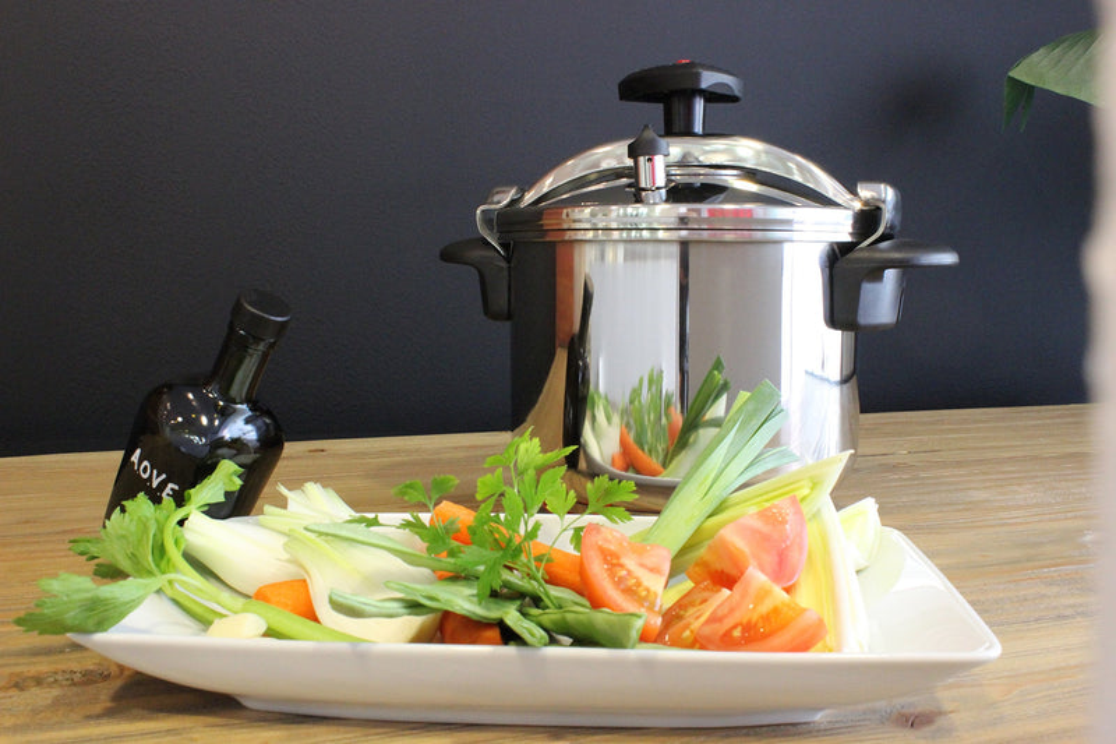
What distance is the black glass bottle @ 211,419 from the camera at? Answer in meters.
~0.856 m

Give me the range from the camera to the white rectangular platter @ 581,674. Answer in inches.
~25.4 in

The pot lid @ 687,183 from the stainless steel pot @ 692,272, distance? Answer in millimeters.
~66 mm

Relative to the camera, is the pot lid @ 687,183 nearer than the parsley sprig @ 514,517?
no

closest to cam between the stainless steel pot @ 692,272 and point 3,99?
the stainless steel pot @ 692,272

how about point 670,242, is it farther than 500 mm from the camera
yes

